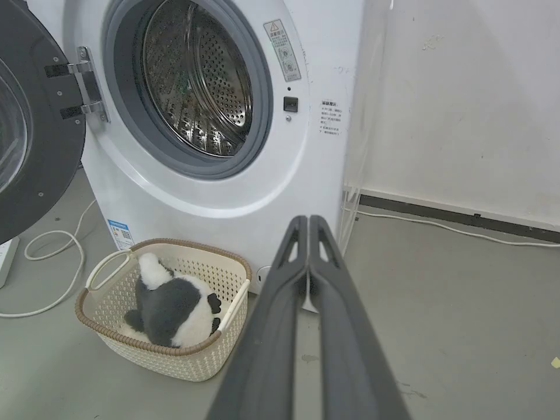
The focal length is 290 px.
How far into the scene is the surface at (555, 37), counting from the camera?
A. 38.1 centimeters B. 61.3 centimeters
B. 61.3 centimeters
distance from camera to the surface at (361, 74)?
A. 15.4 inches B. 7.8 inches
A. 15.4 inches
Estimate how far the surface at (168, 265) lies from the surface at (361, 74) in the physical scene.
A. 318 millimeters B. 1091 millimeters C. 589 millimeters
C. 589 millimeters
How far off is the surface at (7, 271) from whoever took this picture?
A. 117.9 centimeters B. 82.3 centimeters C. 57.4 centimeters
B. 82.3 centimeters
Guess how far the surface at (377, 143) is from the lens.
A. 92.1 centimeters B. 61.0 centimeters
A. 92.1 centimeters
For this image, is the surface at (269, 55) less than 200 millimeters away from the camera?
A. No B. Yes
A. No
